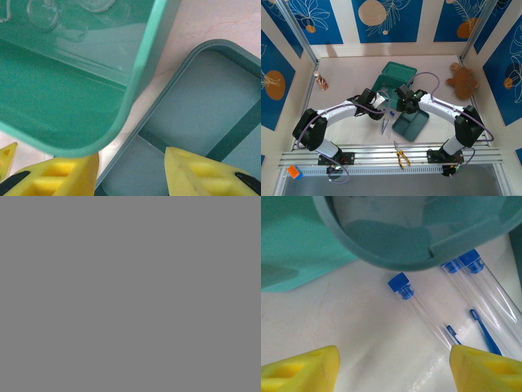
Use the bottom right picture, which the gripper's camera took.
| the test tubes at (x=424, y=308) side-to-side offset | right: 26 millimeters |
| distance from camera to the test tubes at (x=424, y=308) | 138 millimeters |
